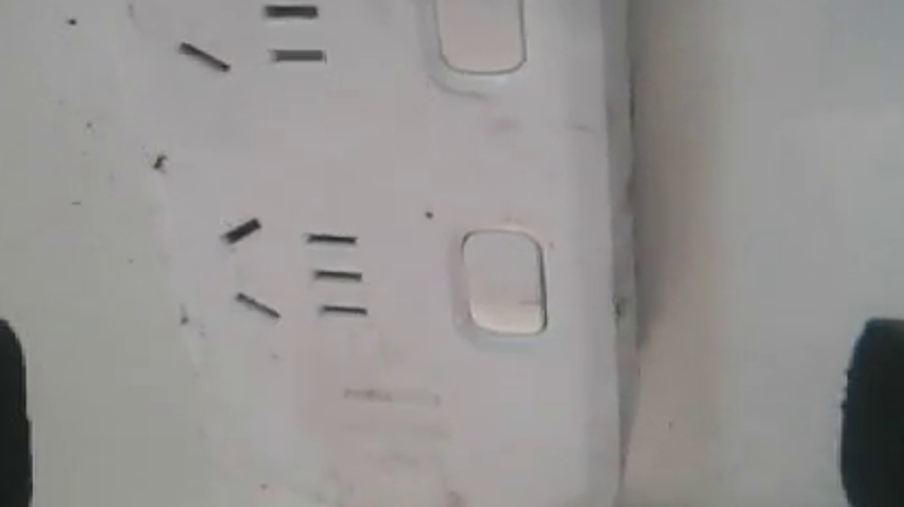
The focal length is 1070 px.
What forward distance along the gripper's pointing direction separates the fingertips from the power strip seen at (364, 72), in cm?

~3.2 centimetres

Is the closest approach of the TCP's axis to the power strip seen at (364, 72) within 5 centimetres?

Yes

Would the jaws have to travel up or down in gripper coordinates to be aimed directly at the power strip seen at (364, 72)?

Up

